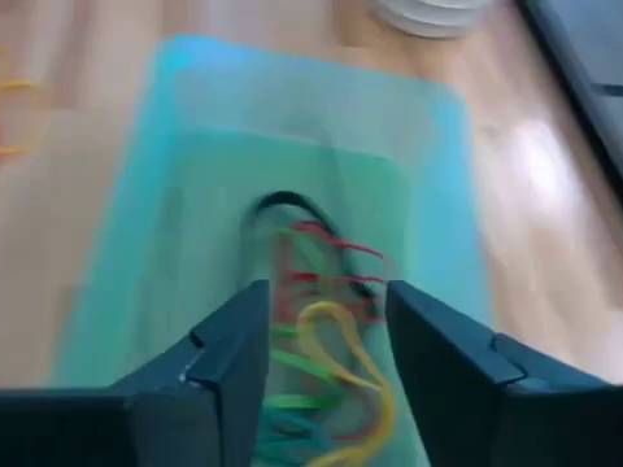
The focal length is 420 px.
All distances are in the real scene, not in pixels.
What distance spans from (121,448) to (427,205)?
29.1 centimetres

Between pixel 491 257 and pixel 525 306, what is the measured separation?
3.9 centimetres

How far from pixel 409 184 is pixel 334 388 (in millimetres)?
156

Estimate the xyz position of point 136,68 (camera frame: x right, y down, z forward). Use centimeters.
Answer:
(-13.0, -12.4, 30.9)

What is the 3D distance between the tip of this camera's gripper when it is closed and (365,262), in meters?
0.168

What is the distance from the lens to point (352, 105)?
0.942 feet

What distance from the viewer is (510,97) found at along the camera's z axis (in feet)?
1.247

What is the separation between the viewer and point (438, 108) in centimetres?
27.7

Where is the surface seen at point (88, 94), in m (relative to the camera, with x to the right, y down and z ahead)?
(-0.157, -0.098, 0.290)

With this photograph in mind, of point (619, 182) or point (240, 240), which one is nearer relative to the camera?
point (240, 240)

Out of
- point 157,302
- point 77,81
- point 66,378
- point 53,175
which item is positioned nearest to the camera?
point 66,378

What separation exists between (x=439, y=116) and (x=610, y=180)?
0.590 ft

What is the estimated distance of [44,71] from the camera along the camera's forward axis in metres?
0.291

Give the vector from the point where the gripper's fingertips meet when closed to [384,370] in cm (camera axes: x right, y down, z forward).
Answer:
(3.5, 6.0, 13.3)

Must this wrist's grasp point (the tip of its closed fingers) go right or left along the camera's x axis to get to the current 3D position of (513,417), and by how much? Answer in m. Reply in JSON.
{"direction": "right", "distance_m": 0.021}

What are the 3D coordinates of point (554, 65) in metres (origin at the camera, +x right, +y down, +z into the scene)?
(0.233, -0.161, 0.407)

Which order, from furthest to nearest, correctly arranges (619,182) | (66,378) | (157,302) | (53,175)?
(619,182)
(53,175)
(157,302)
(66,378)

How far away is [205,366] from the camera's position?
0.206 ft

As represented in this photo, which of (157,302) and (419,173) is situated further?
(419,173)

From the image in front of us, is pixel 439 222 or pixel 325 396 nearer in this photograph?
pixel 325 396

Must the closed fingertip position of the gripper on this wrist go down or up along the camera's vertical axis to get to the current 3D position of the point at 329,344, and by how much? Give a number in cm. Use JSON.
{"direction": "down", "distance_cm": 4.5}

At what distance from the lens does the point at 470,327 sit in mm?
80

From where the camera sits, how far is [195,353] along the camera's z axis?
0.067m

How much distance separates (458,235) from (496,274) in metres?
0.036

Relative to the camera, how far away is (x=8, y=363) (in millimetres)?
207

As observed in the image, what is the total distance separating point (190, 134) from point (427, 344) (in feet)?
0.825

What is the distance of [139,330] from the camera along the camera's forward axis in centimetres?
22.7
